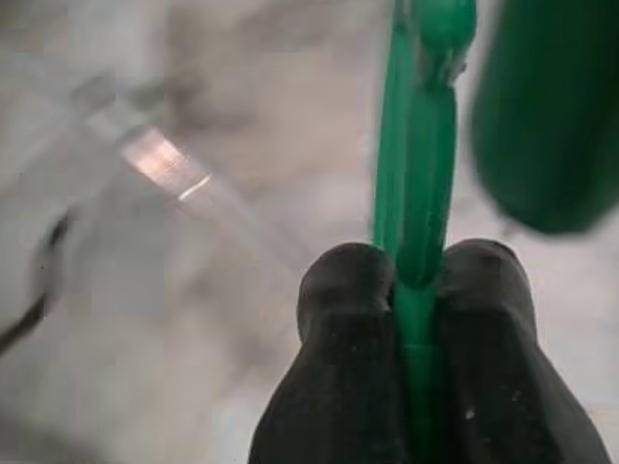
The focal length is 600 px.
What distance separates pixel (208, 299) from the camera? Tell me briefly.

Close to 84.8 cm.

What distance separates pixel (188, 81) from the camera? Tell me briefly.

Close to 93.5 cm.

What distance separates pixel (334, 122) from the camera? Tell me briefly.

Close to 82.6 cm.

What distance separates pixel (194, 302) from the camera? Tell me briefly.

Close to 85.4 cm.

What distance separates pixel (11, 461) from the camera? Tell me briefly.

Close to 91.2 cm.

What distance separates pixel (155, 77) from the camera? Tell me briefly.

Close to 96.1 cm.

